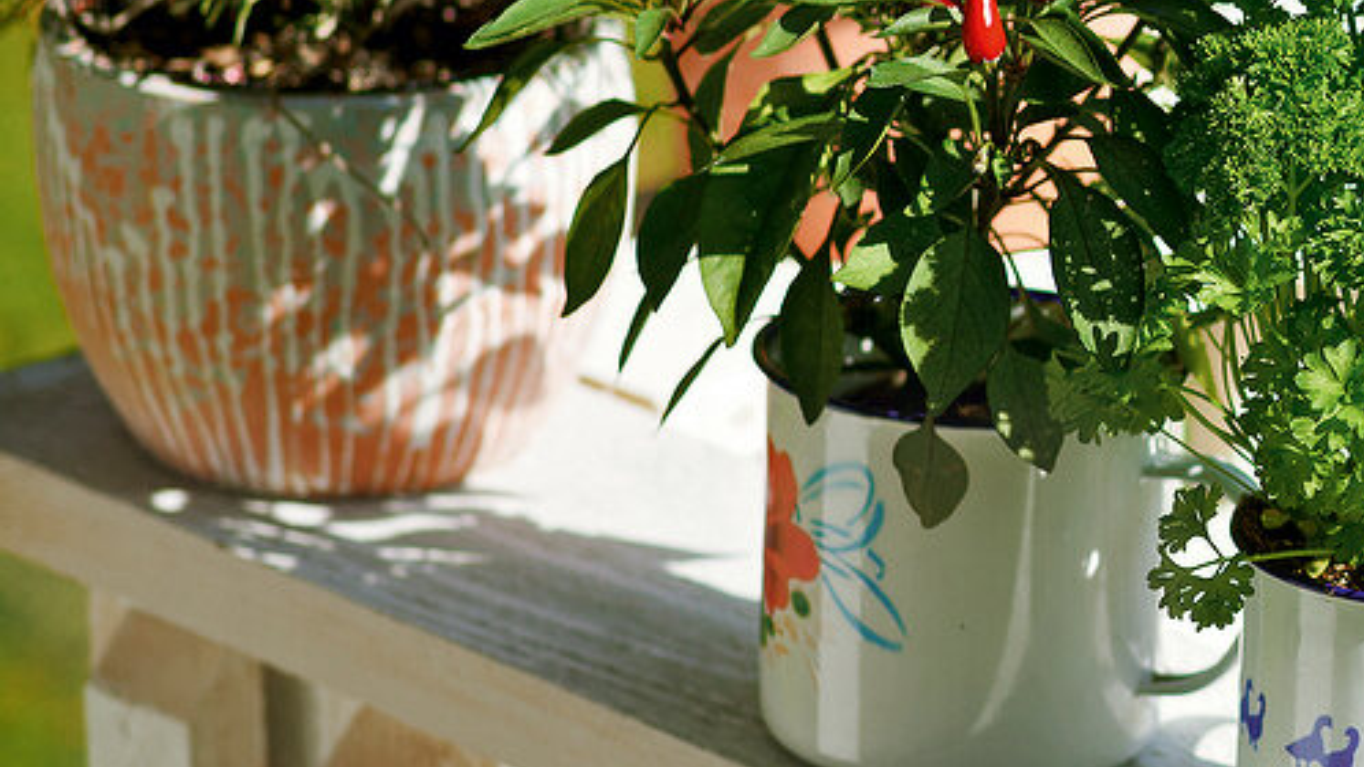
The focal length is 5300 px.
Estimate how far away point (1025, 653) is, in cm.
127.0
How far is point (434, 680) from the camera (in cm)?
136.9
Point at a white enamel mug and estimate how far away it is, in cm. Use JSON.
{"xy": [962, 606], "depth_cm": 126.2}
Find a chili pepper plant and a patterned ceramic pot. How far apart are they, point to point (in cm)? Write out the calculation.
Chili pepper plant: pixel (907, 56), depth ≈ 123.7 cm
Patterned ceramic pot: pixel (305, 269), depth ≈ 138.4 cm
Gap across the image ≈ 17.2 cm
Depth gap = 138.4 − 123.7 = 14.7 cm
Total distance = √(gap across the image² + depth gap²) = √(17.2² + 14.7²) = 22.6 cm
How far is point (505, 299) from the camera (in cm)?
140.8
